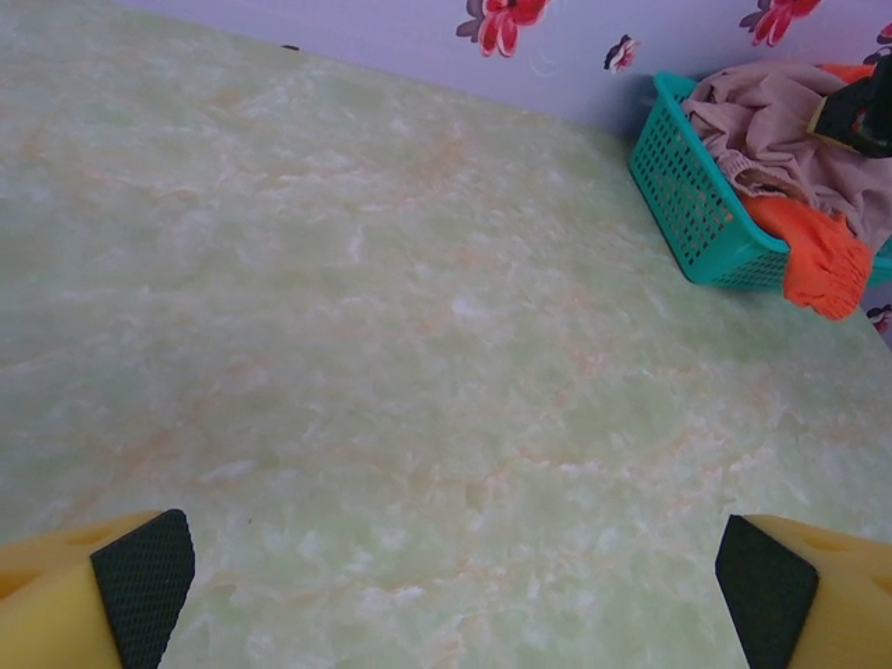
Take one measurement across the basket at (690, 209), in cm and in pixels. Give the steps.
Real span: about 23.3 cm
Opposite edges: (652, 110), (752, 289)
Apparent span = sqrt((752 - 652)^2 + (289 - 110)^2) = 205 px
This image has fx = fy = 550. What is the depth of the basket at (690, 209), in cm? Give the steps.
Distance = focal length * real span / apparent span = 550 * 23.3 / 205 = 62.5 cm
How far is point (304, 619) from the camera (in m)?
0.284
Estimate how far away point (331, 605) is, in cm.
29.2
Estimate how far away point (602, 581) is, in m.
0.363
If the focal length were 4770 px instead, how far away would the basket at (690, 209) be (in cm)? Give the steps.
Distance = focal length * real span / apparent span = 4770 * 23.3 / 205 = 542.2 cm
